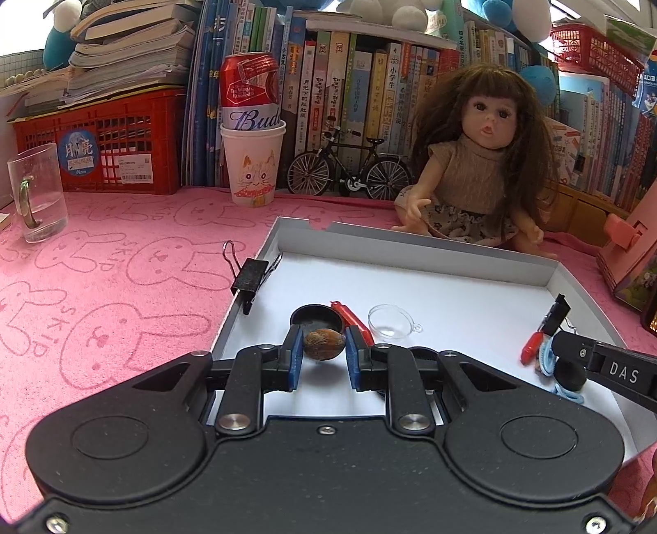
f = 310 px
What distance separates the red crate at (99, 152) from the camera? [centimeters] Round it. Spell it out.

thirty-four centimetres

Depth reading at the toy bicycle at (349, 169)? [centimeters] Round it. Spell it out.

forty-one centimetres

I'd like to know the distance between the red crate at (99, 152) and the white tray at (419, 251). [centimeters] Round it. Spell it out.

forty-six centimetres

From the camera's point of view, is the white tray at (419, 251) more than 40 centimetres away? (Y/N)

N

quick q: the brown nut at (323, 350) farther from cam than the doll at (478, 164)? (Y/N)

N

